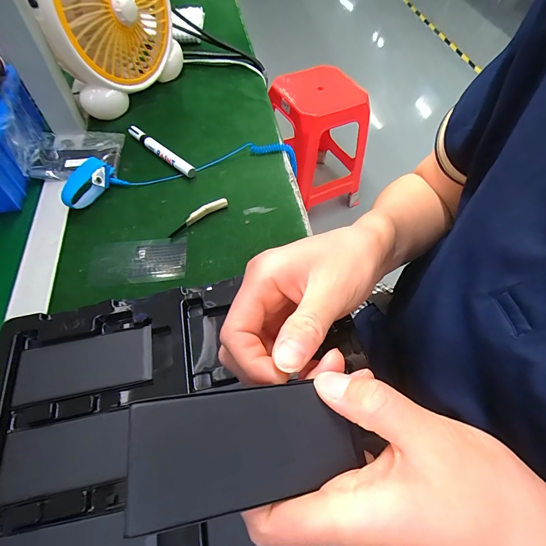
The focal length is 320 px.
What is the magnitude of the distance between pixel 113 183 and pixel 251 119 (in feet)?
0.797

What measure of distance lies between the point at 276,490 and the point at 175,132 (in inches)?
19.48

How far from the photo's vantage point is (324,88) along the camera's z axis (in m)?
1.162

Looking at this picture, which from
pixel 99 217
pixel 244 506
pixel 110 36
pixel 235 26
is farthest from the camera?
pixel 235 26

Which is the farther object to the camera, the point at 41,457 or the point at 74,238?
the point at 74,238

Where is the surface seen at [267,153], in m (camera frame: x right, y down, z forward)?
(-0.009, -0.177, 0.477)

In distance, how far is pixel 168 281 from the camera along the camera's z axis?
0.361m

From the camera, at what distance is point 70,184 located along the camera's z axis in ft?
1.282

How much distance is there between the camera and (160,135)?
1.550 feet

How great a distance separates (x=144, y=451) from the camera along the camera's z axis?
12.1 centimetres

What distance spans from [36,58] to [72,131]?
0.299ft

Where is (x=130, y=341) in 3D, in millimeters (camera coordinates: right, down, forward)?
(-113, 54, 256)

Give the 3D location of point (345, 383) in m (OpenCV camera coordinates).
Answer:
(0.033, 0.051, 0.148)

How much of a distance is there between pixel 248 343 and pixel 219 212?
0.914ft

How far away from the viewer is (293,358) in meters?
0.154

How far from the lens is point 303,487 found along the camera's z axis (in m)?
0.133

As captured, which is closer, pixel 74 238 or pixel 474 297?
pixel 474 297

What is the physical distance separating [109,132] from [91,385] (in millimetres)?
394

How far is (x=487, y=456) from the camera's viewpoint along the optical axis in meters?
0.130

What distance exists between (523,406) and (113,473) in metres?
0.259

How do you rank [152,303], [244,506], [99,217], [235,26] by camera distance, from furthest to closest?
[235,26]
[99,217]
[152,303]
[244,506]

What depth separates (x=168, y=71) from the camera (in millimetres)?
557

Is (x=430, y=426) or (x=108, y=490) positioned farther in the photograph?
(x=108, y=490)
